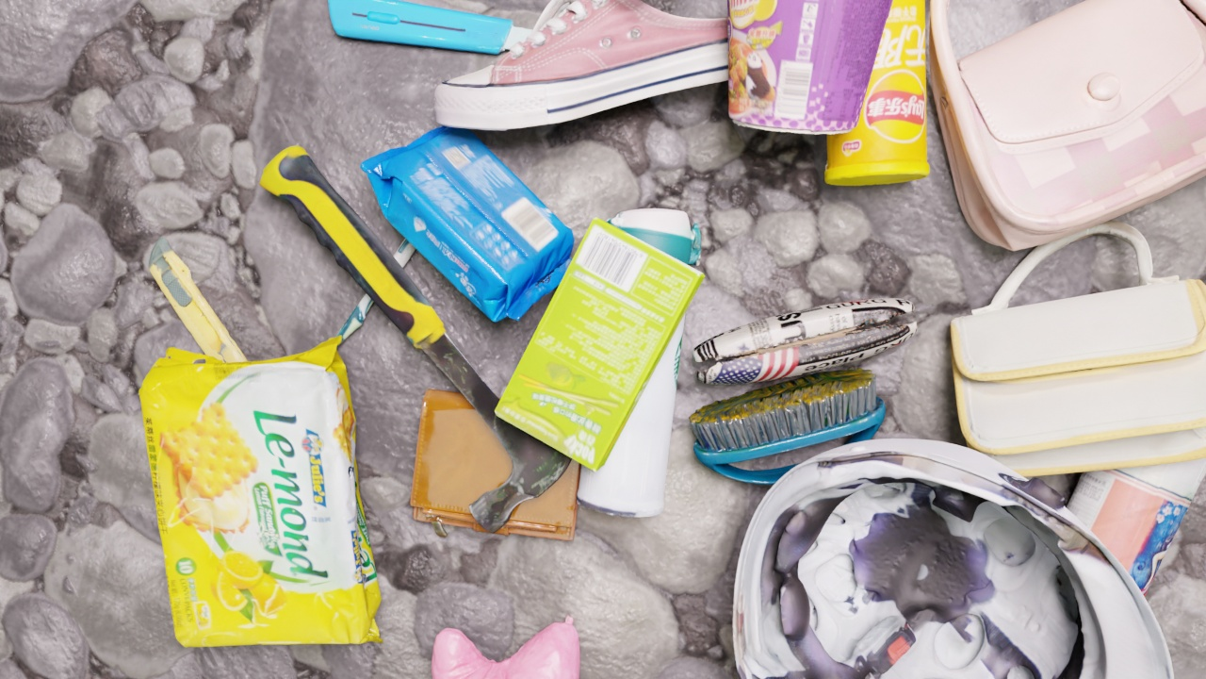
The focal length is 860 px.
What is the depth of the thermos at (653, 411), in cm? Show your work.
Opposite edges: (659, 208), (622, 516)
Physical size across the line of sight ≈ 23.2 cm
Apparent size = √((659 − 622)² + (516 − 208)²) = 310 px
Depth = focal length × physical size ÷ apparent size = 860 × 23.2 ÷ 310 = 64.4 cm
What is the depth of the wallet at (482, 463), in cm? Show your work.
Opposite edges: (415, 456), (578, 482)
Physical size across the line of sight ≈ 13.0 cm
Apparent size = √((578 − 415)² + (482 − 456)²) = 165 px
Depth = focal length × physical size ÷ apparent size = 860 × 13.0 ÷ 165 = 67.8 cm
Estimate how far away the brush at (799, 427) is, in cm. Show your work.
Opposite edges: (697, 456), (883, 401)
Physical size across the line of sight ≈ 14.5 cm
Apparent size = √((883 − 697)² + (456 − 401)²) = 194 px
Depth = focal length × physical size ÷ apparent size = 860 × 14.5 ÷ 194 = 64.3 cm
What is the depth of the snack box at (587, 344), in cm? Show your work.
Opposite edges: (649, 245), (547, 445)
Physical size across the line of sight ≈ 15.7 cm
Apparent size = √((649 − 547)² + (445 − 245)²) = 225 px
Depth = focal length × physical size ÷ apparent size = 860 × 15.7 ÷ 225 = 60.0 cm
